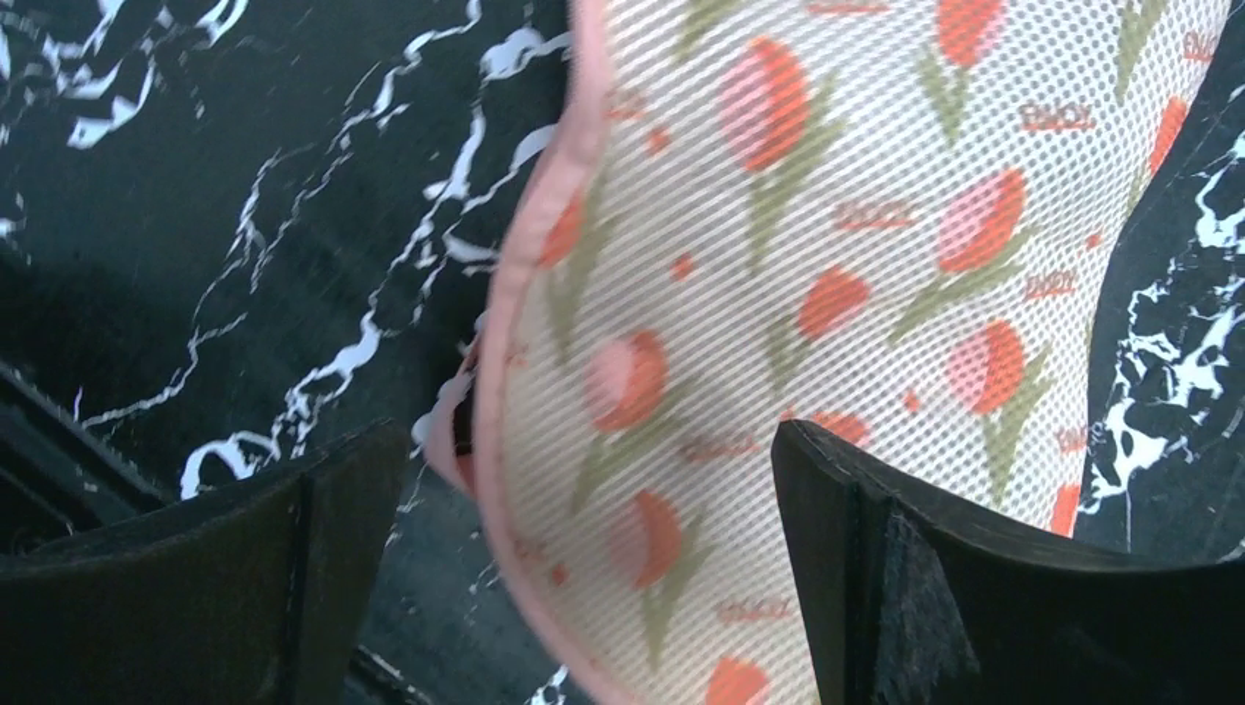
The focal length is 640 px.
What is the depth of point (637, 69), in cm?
14.5
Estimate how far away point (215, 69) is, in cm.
19.7
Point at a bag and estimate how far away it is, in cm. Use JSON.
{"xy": [821, 250], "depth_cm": 16.4}
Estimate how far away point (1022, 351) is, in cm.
18.1
